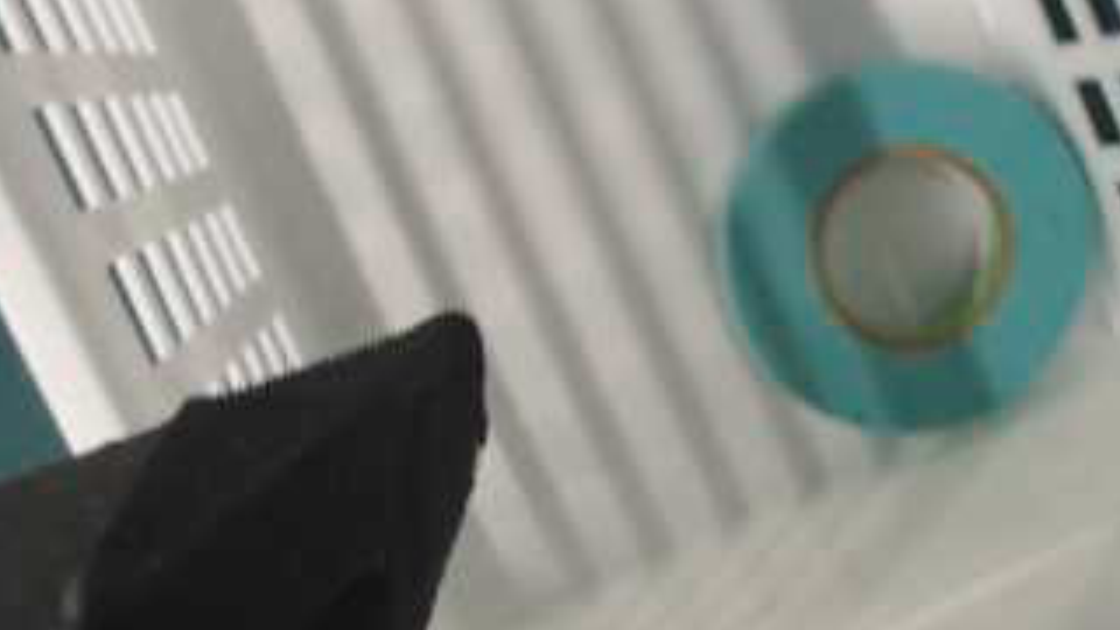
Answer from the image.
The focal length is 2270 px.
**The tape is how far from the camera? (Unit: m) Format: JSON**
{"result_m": 0.332}

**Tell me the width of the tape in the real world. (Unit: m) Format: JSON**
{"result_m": 0.053}

